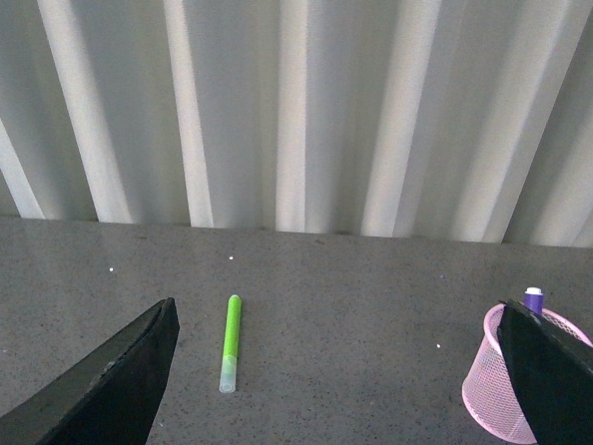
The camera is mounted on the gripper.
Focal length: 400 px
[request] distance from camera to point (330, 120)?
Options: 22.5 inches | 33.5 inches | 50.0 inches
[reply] 22.5 inches
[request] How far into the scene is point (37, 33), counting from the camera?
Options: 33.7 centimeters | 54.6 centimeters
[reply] 54.6 centimeters
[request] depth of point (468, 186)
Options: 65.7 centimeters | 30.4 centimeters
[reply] 65.7 centimeters
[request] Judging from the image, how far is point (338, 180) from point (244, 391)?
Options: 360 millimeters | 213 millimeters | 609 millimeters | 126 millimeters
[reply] 360 millimeters
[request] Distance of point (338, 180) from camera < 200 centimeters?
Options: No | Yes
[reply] Yes
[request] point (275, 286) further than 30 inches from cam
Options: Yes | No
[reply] No
